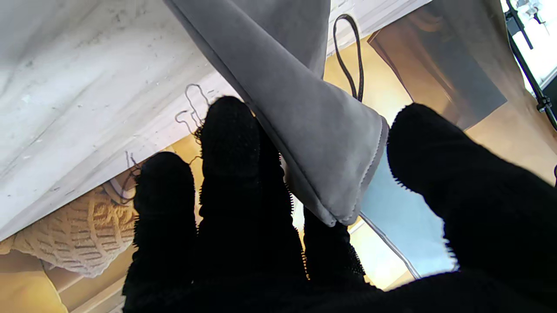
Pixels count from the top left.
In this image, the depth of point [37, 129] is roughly 19.4 cm.
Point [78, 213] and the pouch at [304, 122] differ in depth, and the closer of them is the pouch at [304, 122].
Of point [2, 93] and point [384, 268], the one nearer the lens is point [2, 93].
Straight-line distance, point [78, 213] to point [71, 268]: 10.4 cm.
